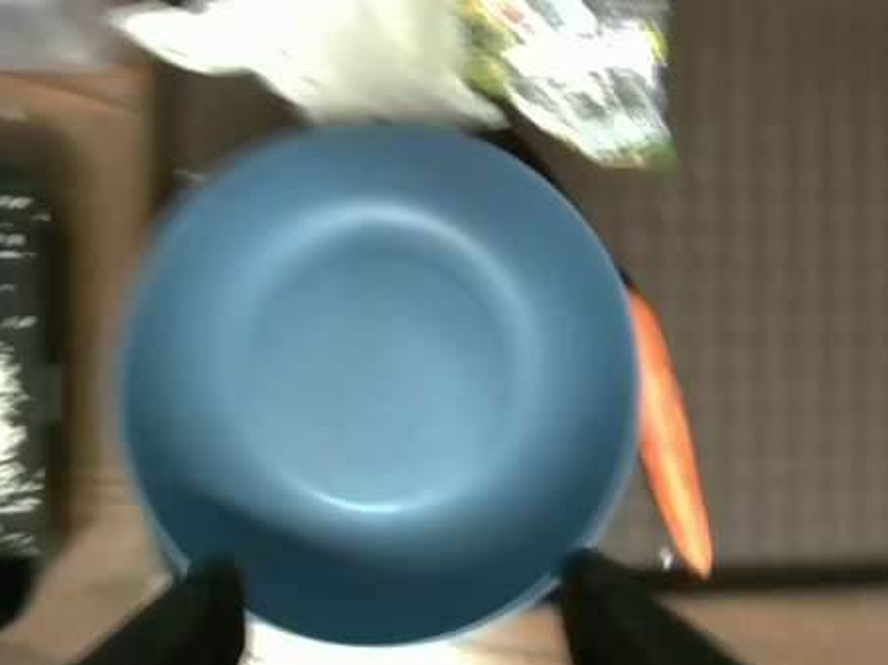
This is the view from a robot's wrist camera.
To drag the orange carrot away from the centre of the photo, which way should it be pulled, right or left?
right

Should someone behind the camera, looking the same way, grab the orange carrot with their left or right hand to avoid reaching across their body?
right

